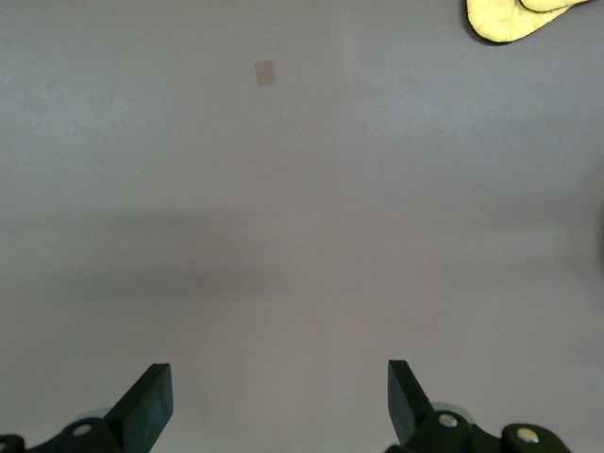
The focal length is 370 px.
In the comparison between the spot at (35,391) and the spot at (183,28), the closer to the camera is the spot at (183,28).
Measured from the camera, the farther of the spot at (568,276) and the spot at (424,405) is the spot at (568,276).
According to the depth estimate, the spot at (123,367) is 572 mm from the camera.
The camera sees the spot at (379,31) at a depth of 472 mm.
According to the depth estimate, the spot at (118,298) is 547 mm from the camera.
